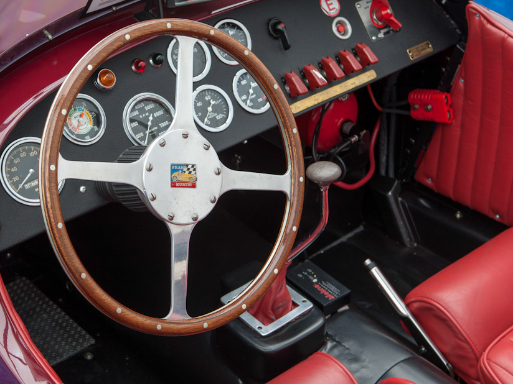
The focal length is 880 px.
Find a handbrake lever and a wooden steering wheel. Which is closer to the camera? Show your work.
Handbrake lever: at (409, 320), depth ≈ 126.2 cm
Wooden steering wheel: at (159, 176), depth ≈ 107.9 cm
Comparison: 107.9 < 126.2
Answer: wooden steering wheel
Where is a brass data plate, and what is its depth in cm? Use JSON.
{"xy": [333, 91], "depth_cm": 142.4}
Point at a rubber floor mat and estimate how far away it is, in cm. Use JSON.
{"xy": [47, 322], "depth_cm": 152.6}
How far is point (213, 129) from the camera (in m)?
1.30
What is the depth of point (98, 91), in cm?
122.2
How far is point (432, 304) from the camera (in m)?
1.22
